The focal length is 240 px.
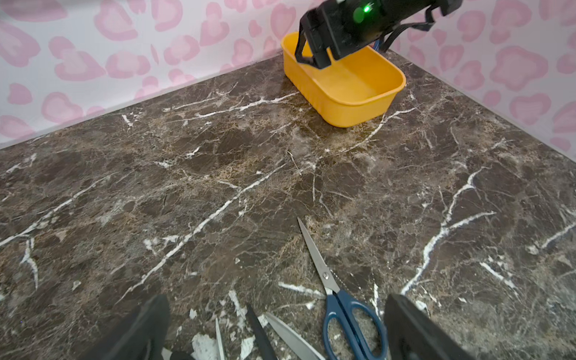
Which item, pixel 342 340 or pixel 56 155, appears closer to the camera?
pixel 342 340

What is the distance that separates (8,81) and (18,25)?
89mm

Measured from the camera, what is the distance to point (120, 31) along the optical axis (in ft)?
1.327

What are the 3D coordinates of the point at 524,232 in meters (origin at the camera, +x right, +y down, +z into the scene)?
(0.327, 0.066, 0.362)

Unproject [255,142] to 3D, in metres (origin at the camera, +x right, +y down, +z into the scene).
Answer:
(-0.059, -0.062, 0.424)

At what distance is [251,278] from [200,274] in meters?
0.062

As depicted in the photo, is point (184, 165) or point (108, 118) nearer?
point (184, 165)

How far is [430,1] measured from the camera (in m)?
0.228

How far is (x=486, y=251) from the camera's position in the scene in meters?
0.342

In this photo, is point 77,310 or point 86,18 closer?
point 77,310

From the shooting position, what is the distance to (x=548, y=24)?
18.33 inches

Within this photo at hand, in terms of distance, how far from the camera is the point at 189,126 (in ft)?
1.429

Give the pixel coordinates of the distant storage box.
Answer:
[349, 101]

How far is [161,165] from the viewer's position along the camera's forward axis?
385 millimetres

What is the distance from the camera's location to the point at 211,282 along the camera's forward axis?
29.6cm

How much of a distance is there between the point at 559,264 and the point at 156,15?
70.7 centimetres

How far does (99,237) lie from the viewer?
0.314 metres

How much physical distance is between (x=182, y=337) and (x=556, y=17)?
76.0 centimetres
